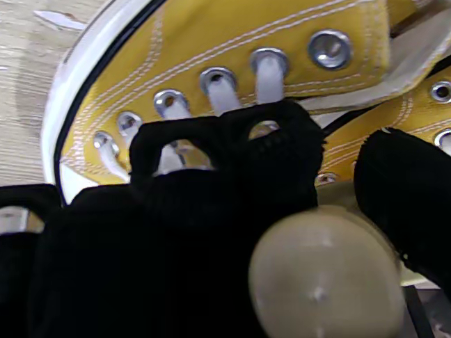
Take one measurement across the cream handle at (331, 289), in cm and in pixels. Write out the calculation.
Actual span: about 3.1 cm
Endpoints: (255, 314), (400, 268)
Apparent span = sqrt((400 - 255)^2 + (314 - 268)^2) = 152 px
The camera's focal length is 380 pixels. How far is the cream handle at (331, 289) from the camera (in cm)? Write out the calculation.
Distance from the camera = focal length * actual span / apparent span = 380 * 3.1 / 152 = 7.8 cm
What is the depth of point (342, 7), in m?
0.088
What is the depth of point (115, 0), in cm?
13.4
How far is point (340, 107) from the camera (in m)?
0.105
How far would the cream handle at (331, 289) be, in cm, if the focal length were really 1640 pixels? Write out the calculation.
Distance from the camera = focal length * actual span / apparent span = 1640 * 3.1 / 152 = 33.4 cm
